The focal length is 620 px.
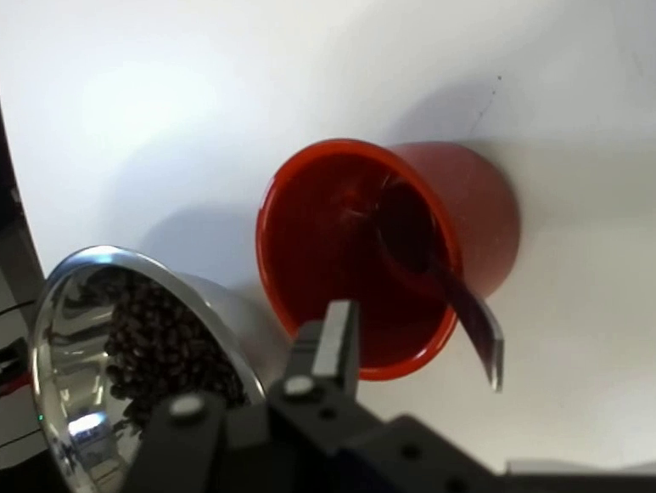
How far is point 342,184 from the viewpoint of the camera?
276 mm

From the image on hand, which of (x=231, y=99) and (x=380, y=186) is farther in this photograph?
(x=231, y=99)

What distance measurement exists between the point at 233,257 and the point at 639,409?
0.240 metres

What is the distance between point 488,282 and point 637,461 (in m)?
0.111

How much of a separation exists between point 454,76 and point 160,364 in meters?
0.249

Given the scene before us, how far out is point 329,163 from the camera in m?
0.246

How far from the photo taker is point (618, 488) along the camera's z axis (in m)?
0.088

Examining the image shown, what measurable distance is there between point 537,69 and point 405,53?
6.4cm

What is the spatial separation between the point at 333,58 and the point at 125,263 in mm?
144

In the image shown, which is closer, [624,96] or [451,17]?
[624,96]

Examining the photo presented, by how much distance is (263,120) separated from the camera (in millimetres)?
349

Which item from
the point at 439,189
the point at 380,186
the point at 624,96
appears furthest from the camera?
the point at 380,186

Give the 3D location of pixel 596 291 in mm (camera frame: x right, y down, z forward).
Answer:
(117, 20, 261)

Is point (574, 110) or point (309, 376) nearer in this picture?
point (309, 376)

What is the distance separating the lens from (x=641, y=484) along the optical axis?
0.089 meters

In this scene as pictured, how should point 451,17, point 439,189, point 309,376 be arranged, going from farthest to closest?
point 451,17 → point 439,189 → point 309,376

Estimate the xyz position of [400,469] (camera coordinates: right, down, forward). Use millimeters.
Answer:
(10, 31, 86)

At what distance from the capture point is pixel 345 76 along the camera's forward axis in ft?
1.018

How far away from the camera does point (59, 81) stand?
44.7 cm

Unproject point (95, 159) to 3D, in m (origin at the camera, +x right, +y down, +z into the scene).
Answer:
(-0.154, -0.058, 0.443)

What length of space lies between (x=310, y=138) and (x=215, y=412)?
241mm

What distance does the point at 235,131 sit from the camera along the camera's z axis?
1.188 feet

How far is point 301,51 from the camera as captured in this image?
323 mm
